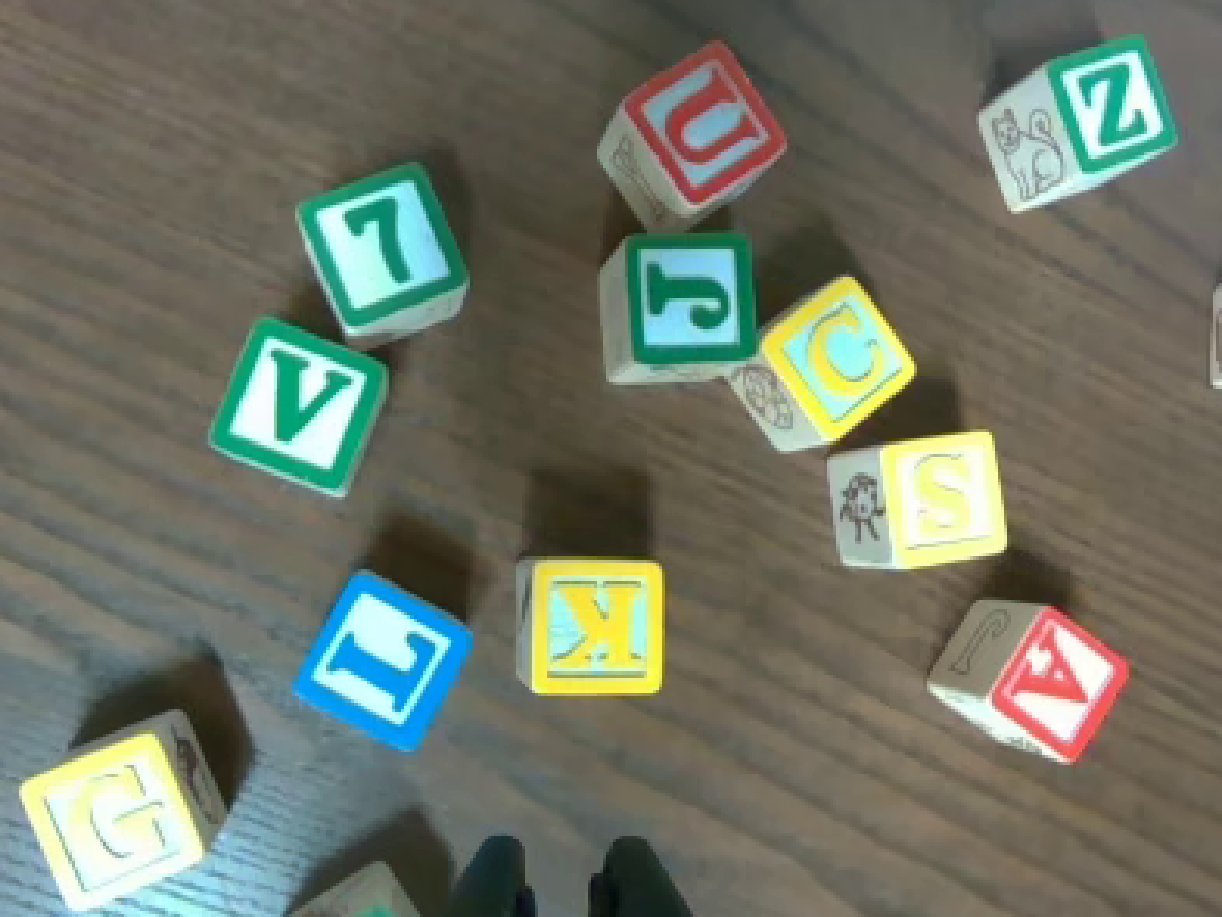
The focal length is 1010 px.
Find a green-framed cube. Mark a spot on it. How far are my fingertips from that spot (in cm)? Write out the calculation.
Where the fingertips would meet: pixel (544, 896), depth ~ 9.5 cm
Green-framed cube: pixel (309, 387), depth ~ 21.7 cm
Ahead = object depth - fingertip depth = 21.7 - 9.5 = 12.2 cm
Right of the fingertips ~ -5.2 cm
Down from the fingertips ~ -6.6 cm
Distance = sqrt(ahead**2 + right**2 + down**2) = sqrt(12.2**2 + (-5.2)**2 + (-6.6)**2) = 14.8 cm
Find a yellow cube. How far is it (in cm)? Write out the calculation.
Position in the image: (592, 601)
Edges: (520, 626), (663, 626)
Size in pixels = 663 - 520 = 143 px
Actual size ~ 3.2 cm
Distance = focal length * actual size / size in pixels = 1010 * 3.2 / 143 = 22.6 cm
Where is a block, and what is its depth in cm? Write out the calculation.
Position in the image: (694, 144)
Edges: (617, 188), (757, 95)
Size in pixels = sqrt((757 - 617)**2 + (188 - 95)**2) = 168 px
Actual size ~ 3.9 cm
Distance = focal length * actual size / size in pixels = 1010 * 3.9 / 168 = 23.4 cm
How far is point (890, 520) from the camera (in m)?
0.240
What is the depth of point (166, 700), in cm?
24.1
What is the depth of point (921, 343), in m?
0.272
